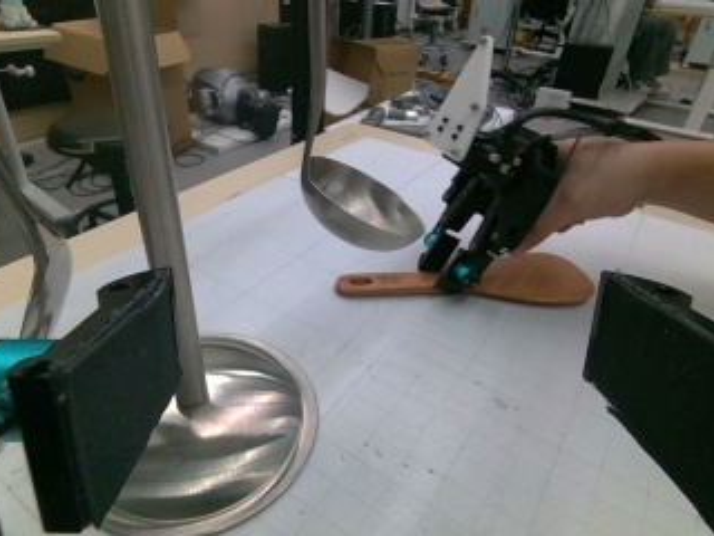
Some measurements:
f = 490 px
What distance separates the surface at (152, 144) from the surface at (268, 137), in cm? ~241.2 centimetres
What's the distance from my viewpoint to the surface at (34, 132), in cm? About 229.7 centimetres.
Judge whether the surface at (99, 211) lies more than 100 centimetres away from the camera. yes
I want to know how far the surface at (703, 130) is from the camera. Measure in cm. About 316.2 centimetres.
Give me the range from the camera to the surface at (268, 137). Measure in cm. 249.0 centimetres, roughly.
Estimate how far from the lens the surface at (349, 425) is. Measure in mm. Maybe 295 millimetres.
